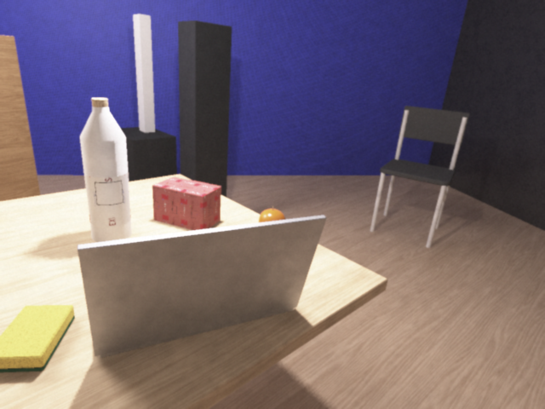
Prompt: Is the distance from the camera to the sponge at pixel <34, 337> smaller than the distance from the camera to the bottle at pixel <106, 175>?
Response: yes

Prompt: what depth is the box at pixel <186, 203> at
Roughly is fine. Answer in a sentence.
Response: The box at pixel <186, 203> has a depth from the camera of 882 millimeters.

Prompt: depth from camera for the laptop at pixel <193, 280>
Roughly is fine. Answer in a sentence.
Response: By my estimate, the laptop at pixel <193, 280> is 486 millimeters from the camera.

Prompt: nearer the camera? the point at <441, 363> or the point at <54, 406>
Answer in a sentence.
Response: Of the point at <441, 363> and the point at <54, 406>, the camera is closer to the point at <54, 406>.

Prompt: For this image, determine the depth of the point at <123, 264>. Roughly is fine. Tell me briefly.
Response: The point at <123, 264> is at a depth of 421 millimeters.

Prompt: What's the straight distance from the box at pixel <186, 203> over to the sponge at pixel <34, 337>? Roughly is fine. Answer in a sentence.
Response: Taking depth into account, the box at pixel <186, 203> and the sponge at pixel <34, 337> are 446 millimeters apart.

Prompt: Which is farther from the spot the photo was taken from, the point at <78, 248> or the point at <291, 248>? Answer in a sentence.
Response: From the camera's viewpoint, the farther of the point at <78, 248> and the point at <291, 248> is the point at <291, 248>.

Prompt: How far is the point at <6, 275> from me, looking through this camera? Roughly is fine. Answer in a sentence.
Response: The z-distance from the camera to the point at <6, 275> is 665 millimeters.

